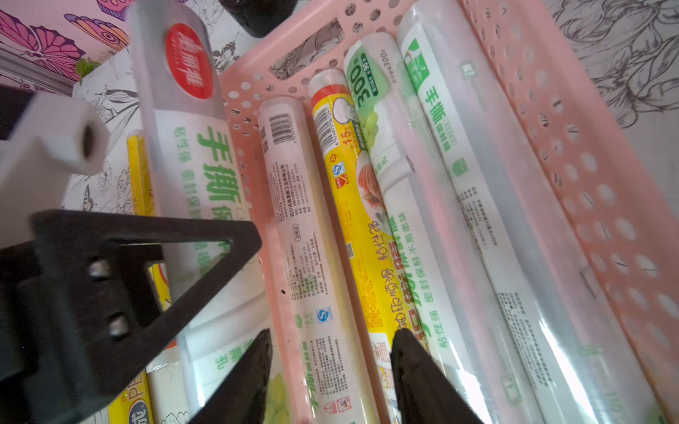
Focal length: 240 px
Determine the distance from the pink basket at (551,110) to the point at (181,128). (Unit: centimeters)
If it isn't there, say 'N/A'.
Answer:
Estimated: 18.6 centimetres.
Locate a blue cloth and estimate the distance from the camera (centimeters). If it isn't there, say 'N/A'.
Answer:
N/A
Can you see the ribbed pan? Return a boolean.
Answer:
false
Camera distance of the point at (151,73) in centimeters?
Answer:
I'd say 12.4 centimetres.
